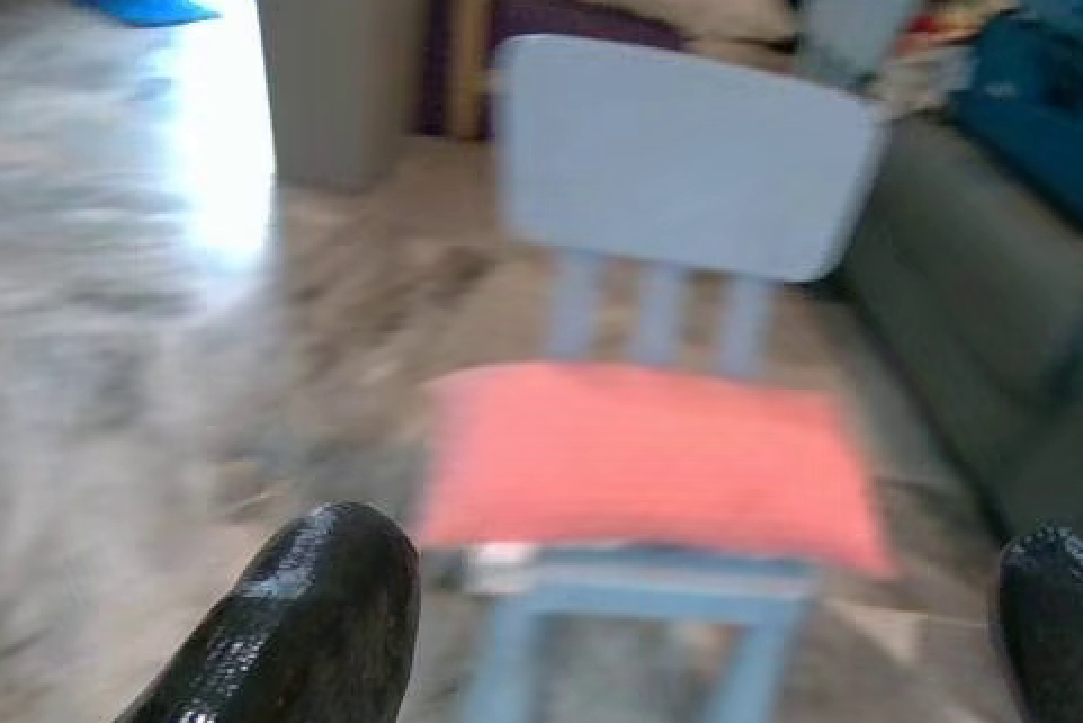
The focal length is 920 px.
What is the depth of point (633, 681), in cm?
109.8
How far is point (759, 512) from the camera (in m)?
0.839
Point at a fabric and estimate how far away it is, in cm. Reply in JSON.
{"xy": [552, 451], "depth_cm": 83.4}
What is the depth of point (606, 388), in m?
0.911
